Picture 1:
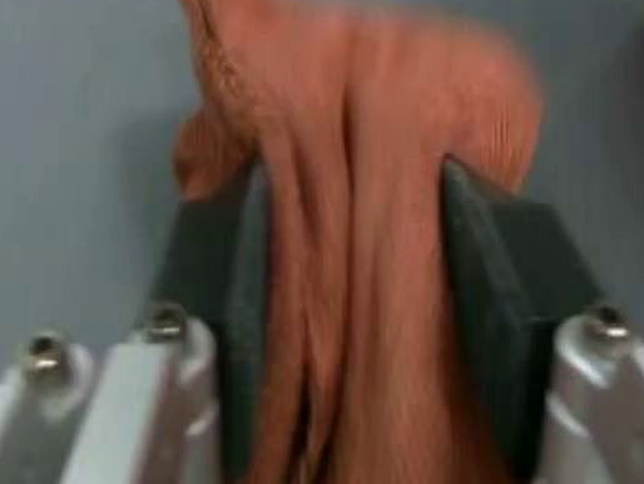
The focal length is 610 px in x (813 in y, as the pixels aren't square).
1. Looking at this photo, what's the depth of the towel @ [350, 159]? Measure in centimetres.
Around 16 centimeters.
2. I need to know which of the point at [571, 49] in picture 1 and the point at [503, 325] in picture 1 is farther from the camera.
The point at [571, 49] in picture 1.
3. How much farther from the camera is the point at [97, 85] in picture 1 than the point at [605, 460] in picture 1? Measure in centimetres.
Around 17 centimeters.
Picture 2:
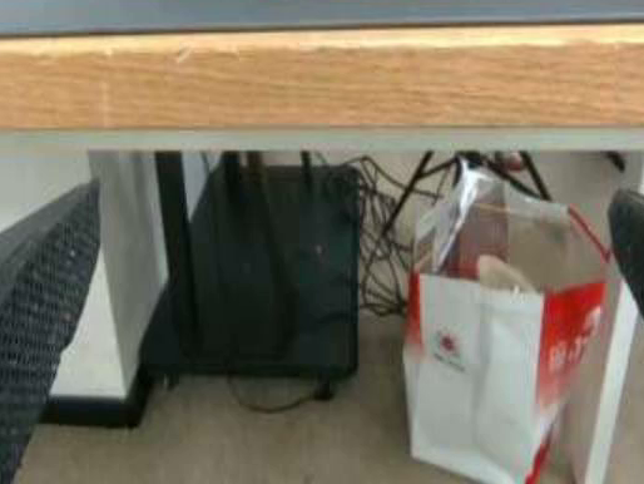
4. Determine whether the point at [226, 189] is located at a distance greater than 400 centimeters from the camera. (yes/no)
No.
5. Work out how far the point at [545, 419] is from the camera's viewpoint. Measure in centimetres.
Around 98 centimeters.
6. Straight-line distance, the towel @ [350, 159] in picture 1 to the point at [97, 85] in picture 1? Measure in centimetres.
Around 14 centimeters.
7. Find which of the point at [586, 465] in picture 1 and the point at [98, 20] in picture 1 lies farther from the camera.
The point at [98, 20] in picture 1.
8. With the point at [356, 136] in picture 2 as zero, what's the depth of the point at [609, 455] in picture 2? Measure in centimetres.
Around 85 centimeters.
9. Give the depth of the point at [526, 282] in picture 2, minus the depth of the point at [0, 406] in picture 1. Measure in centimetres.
101 centimeters.
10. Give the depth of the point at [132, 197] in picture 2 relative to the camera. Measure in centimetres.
Around 114 centimeters.
